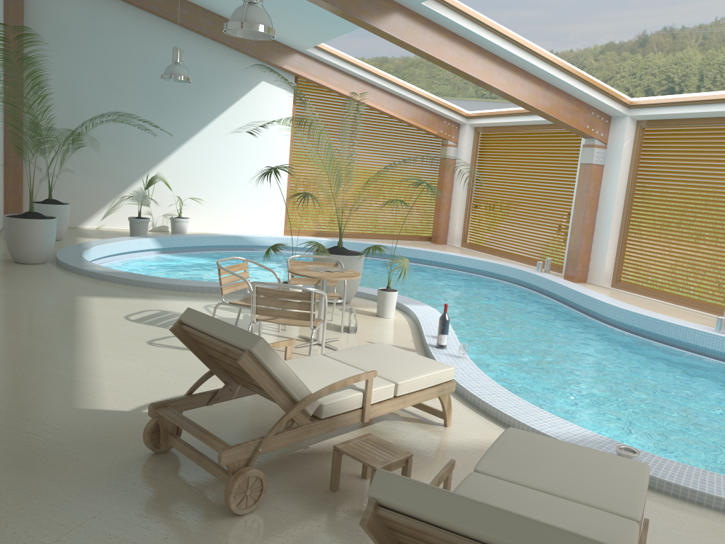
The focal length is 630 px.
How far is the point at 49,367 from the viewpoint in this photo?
15.8 ft

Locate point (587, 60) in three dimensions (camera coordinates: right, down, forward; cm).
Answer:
(676, -636, 1889)

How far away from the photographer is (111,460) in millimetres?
3473

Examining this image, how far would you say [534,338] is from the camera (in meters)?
8.23

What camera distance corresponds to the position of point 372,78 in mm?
14255

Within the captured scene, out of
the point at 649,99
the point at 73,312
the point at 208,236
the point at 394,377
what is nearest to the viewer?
the point at 394,377

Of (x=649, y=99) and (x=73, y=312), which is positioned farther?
(x=649, y=99)

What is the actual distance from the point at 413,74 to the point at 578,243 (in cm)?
1133

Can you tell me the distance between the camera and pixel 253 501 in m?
3.09

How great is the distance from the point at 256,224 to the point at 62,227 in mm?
4467

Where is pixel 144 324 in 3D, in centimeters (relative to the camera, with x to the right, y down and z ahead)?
(-217, 52, 626)

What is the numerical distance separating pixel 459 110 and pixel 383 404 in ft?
41.0

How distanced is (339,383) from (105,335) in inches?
126

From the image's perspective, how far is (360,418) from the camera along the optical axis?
368 centimetres

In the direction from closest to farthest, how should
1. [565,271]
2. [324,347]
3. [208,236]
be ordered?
[324,347] < [565,271] < [208,236]

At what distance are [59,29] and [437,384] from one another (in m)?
11.5

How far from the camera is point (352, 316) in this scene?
7.41 m

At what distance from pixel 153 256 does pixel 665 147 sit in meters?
9.44

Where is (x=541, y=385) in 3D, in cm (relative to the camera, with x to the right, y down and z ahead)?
(180, 114, 630)

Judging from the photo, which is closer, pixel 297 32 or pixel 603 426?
pixel 603 426

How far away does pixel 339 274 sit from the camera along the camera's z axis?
5.92m

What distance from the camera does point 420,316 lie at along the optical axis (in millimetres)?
7341

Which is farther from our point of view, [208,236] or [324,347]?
[208,236]
